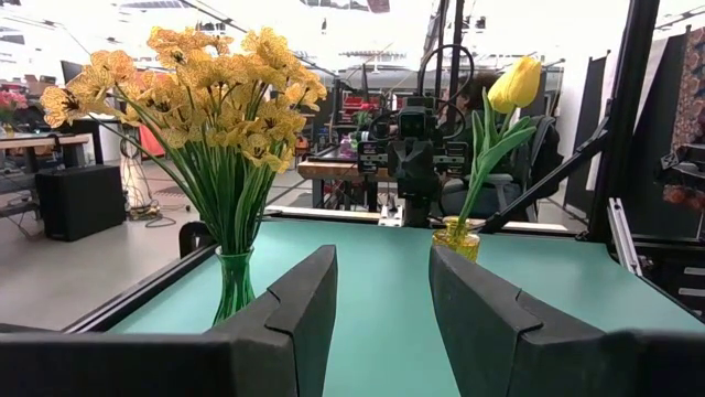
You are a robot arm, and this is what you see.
**How far back from the lens is point x=594, y=216 (metres)?**
0.710 meters

**Is point x=643, y=27 at a shallower depth than point x=236, y=99?**
no

**Depth of point x=117, y=217 from the viewer (metres)?**
3.453 meters

